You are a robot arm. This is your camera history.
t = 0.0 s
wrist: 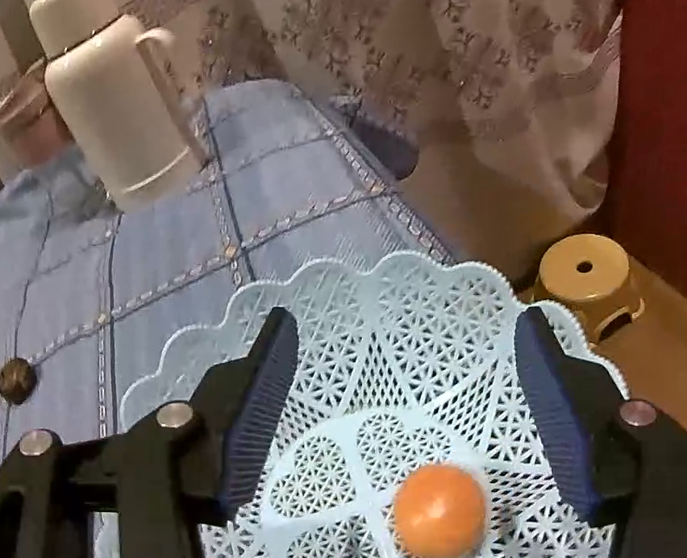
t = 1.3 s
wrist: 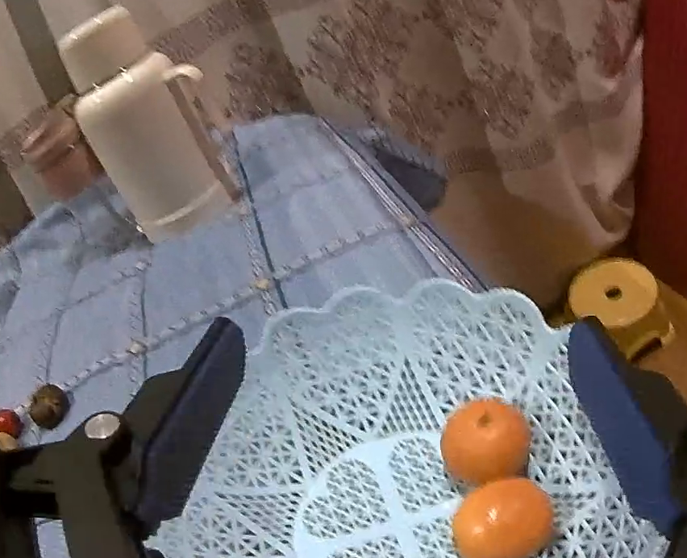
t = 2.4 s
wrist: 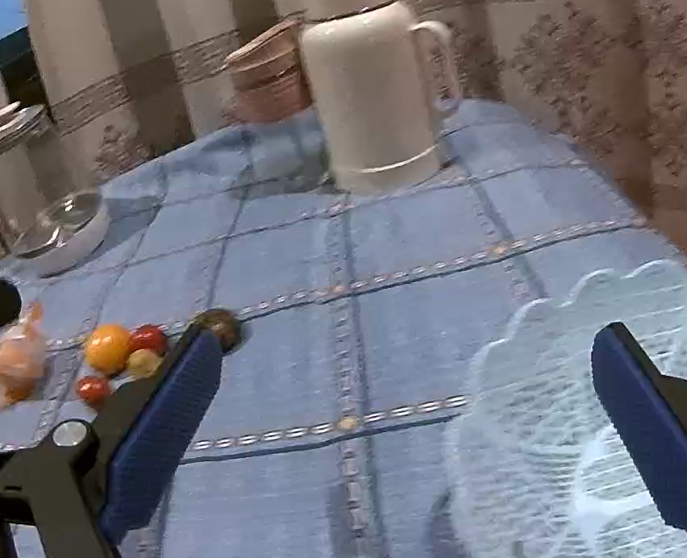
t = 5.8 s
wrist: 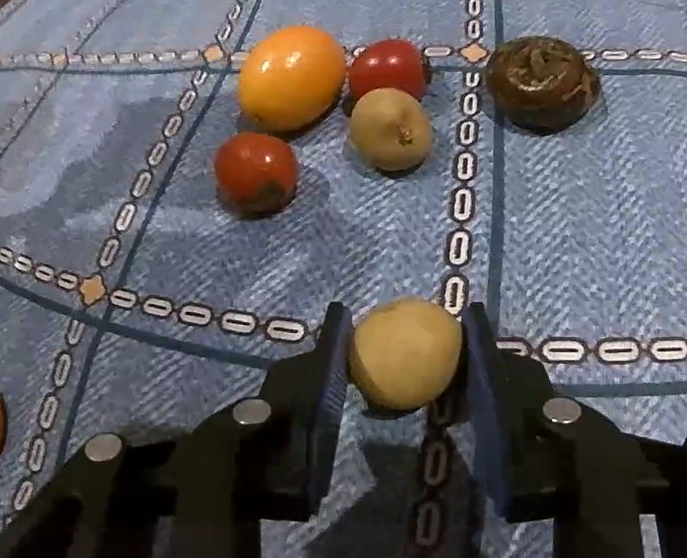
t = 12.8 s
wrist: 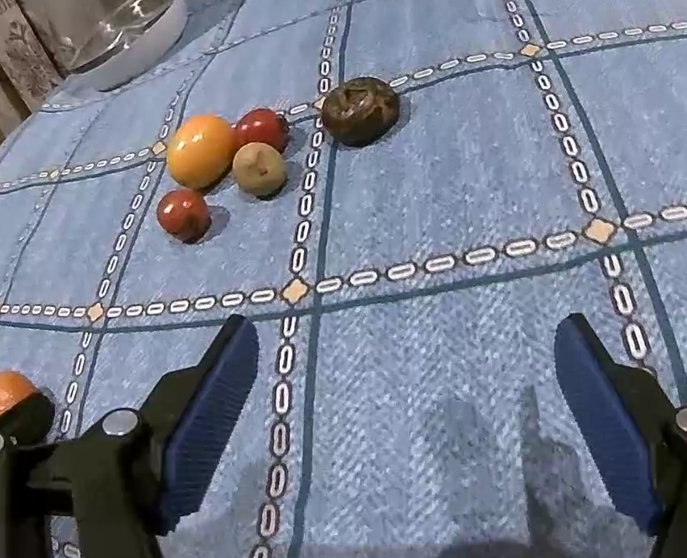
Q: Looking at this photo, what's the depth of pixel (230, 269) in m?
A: 0.235
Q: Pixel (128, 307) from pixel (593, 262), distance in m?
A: 0.223
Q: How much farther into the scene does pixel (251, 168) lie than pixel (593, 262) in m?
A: 0.079
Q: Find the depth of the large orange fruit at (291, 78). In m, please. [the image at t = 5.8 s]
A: 0.167
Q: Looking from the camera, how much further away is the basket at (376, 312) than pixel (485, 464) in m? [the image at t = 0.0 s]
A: 0.045
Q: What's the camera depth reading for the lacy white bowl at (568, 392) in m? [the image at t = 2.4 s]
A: 0.229
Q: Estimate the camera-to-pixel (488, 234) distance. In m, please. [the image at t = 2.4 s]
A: 0.388
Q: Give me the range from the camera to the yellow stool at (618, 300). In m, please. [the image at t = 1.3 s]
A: 0.917
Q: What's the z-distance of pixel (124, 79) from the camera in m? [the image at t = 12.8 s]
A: 0.452
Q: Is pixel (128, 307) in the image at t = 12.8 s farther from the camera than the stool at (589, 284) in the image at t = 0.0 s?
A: No.
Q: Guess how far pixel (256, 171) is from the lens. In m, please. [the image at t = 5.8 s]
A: 0.154
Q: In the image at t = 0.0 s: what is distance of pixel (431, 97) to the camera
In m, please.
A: 0.782
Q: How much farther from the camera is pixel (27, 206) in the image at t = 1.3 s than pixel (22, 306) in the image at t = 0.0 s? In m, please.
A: 0.250
